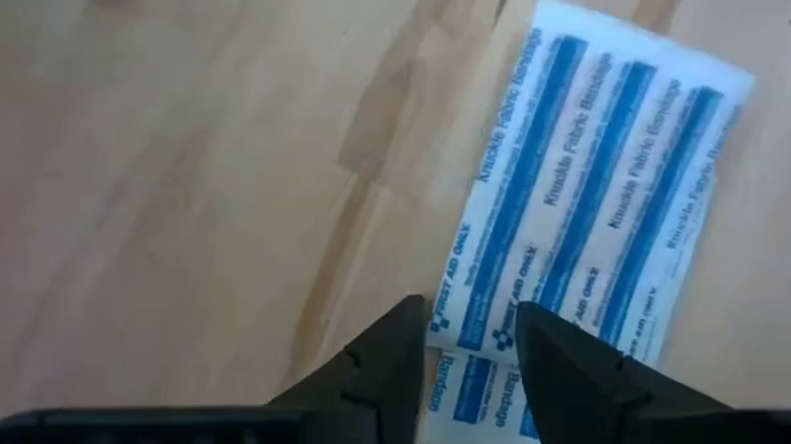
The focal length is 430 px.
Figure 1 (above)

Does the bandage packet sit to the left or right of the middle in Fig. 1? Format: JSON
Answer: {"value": "right"}
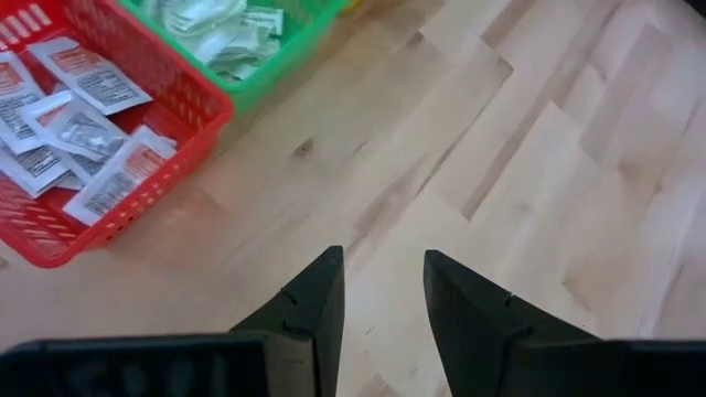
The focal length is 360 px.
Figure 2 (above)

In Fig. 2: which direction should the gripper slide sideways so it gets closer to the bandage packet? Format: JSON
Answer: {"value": "left"}
